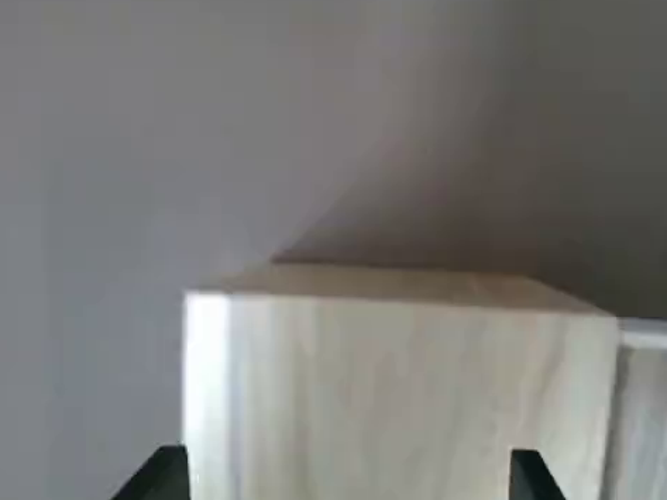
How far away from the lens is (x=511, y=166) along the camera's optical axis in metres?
0.51

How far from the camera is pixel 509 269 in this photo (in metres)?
0.52

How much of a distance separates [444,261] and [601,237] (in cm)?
15.2

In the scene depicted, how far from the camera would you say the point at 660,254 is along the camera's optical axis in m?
0.50

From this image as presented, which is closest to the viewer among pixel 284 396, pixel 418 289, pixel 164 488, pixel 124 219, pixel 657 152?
pixel 164 488

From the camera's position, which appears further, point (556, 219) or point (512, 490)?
point (556, 219)

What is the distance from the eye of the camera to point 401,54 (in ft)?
1.70

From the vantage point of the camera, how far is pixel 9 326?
57.3 centimetres

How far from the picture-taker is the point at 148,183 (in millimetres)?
550

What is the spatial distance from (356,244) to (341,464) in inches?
9.50

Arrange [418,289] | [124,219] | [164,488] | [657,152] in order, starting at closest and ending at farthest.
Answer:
1. [164,488]
2. [418,289]
3. [657,152]
4. [124,219]

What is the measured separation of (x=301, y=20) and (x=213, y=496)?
0.41m

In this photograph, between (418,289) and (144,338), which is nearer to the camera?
(418,289)

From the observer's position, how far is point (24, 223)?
56.6 centimetres

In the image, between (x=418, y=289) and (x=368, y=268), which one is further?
(x=368, y=268)

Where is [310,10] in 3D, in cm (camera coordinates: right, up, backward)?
(-2.0, 22.3, -52.4)

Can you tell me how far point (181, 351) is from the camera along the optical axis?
1.826 ft

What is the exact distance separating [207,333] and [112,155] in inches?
11.51

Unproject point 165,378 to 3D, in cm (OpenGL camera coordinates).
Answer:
(-16.8, -13.0, -55.9)

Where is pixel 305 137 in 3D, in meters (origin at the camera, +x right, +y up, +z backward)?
(-0.026, 0.107, -0.532)

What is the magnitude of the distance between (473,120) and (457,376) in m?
0.28

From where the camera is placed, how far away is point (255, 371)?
0.34 metres

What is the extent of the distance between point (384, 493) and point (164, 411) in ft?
1.00
